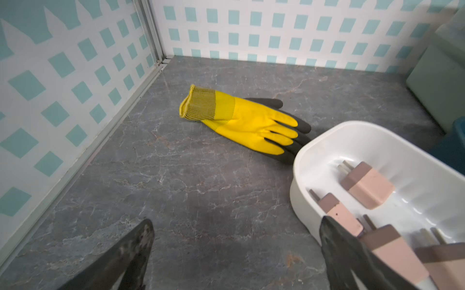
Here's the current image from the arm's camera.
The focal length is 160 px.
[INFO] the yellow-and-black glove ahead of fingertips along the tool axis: 208 millimeters.
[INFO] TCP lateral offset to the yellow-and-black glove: 28 millimeters to the right.
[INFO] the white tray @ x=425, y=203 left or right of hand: Right.
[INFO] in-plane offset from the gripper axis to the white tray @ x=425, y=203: 244 millimeters to the right / 72 millimeters down.
